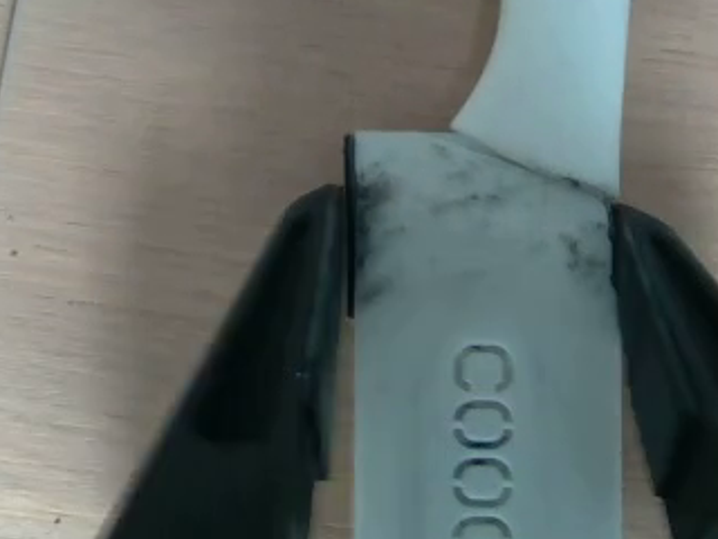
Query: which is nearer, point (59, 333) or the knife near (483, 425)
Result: knife near (483, 425)
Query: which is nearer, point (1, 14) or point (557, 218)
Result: point (557, 218)
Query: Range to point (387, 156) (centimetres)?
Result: 12.7
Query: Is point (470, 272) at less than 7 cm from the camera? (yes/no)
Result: no
